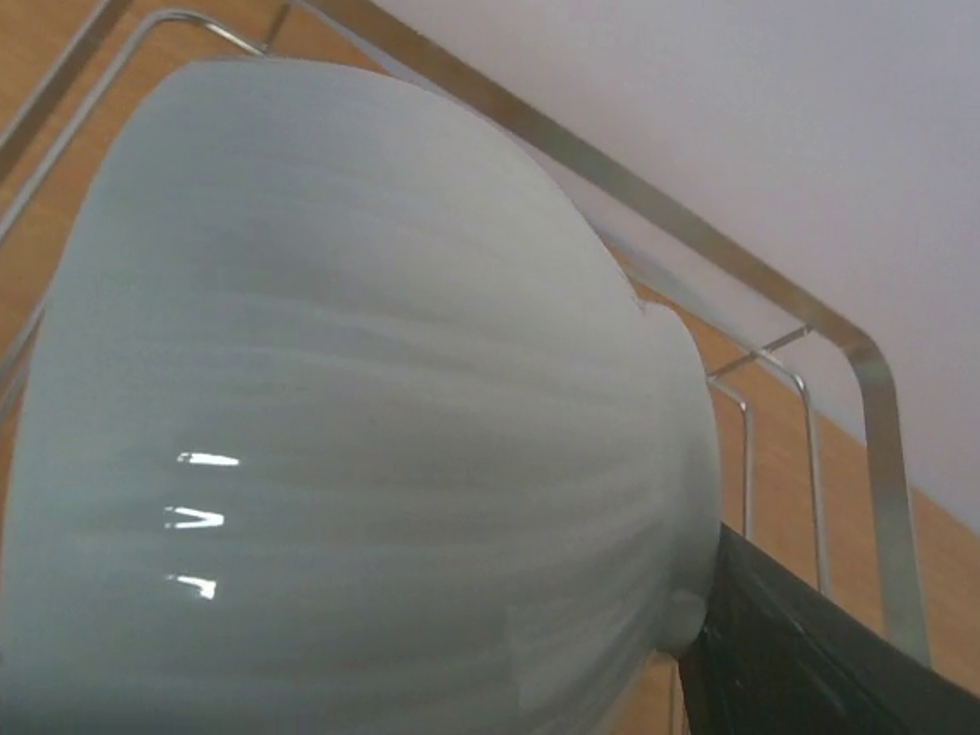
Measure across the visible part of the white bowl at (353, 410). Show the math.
Physical span: about 8.2 cm
Edge pixels: (26, 396), (708, 396)
Span in the image = 708 - 26 = 682 px
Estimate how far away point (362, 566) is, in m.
0.064
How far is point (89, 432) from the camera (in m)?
0.064
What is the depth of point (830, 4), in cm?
24.8
